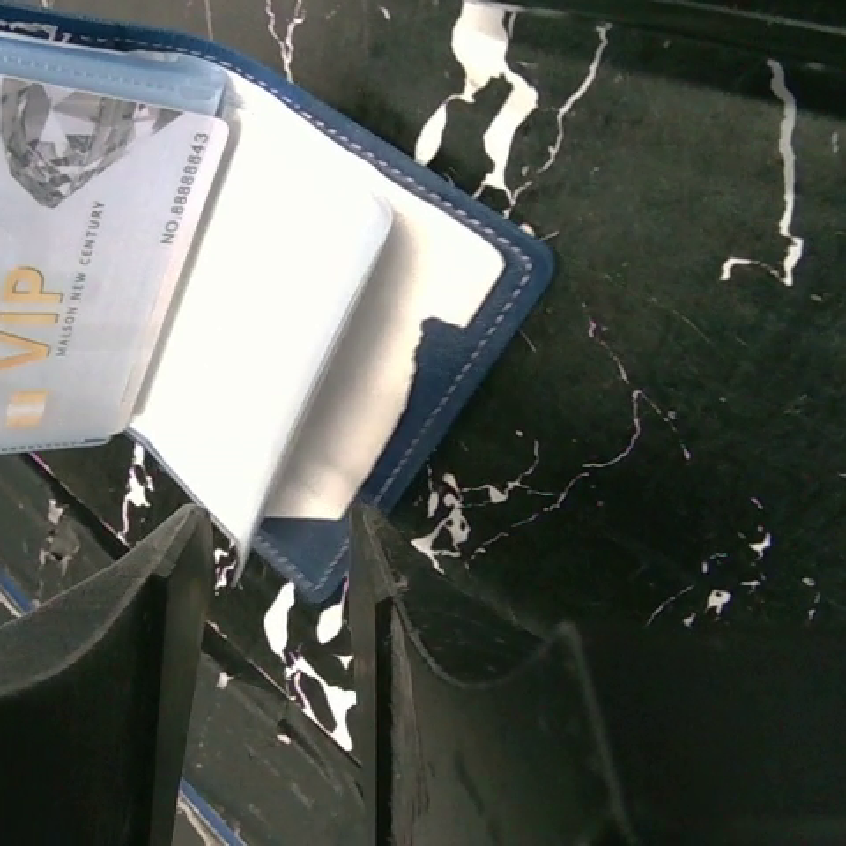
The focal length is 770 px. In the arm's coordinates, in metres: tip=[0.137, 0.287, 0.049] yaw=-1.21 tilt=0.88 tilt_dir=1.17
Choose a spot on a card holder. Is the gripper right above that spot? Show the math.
Card holder: pixel (460, 274)
Going straight down, the gripper lands at: (360, 481)
Error right in the image ≈ 0.022 m
Error up in the image ≈ 0.046 m
Image right, in the arm's axes = (cos(yaw), sin(yaw)) = (cos(-1.21), sin(-1.21)) = (0.353, -0.936)
Image up, in the arm's axes = (-sin(yaw), cos(yaw)) = (0.936, 0.353)
Move = error right × image right + error up × image up = 0.022 × (0.353, -0.936) + 0.046 × (0.936, 0.353) = (0.051, -0.004) m
New position = tip + move = (0.137, 0.287) + (0.051, -0.004) = (0.188, 0.283) m
Length of the move = √(0.051² + (-0.004)²) = 0.051 m
Lined up (within 0.02 m)? 0.051 ≥ 0.02, so no
